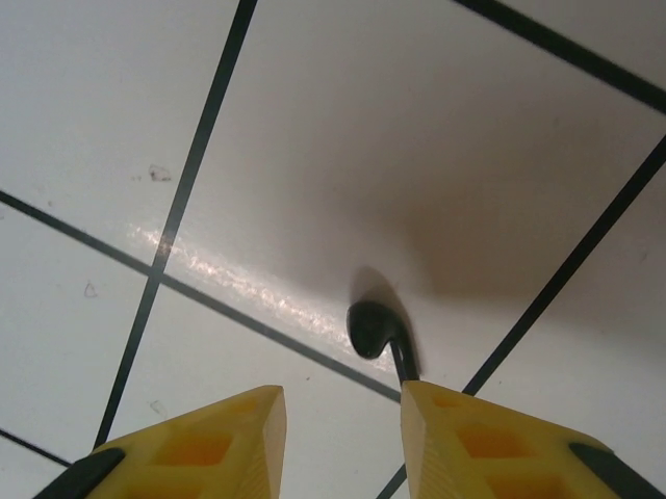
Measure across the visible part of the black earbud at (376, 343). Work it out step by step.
Physical size ≈ 1.6 cm
Opposite edges: (356, 351), (408, 333)
Apparent size = √((408 - 356)² + (351 - 333)²) = 55 px
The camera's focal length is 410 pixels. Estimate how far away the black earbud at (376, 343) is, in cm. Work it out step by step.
Distance from the camera = focal length × physical size / apparent size = 410 × 1.6 / 55 = 11.9 cm
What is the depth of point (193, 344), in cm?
13.1
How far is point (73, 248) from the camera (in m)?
0.125
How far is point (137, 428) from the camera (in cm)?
14.8
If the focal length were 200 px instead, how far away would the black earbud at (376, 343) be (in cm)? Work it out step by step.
Distance from the camera = focal length × physical size / apparent size = 200 × 1.6 / 55 = 5.8 cm
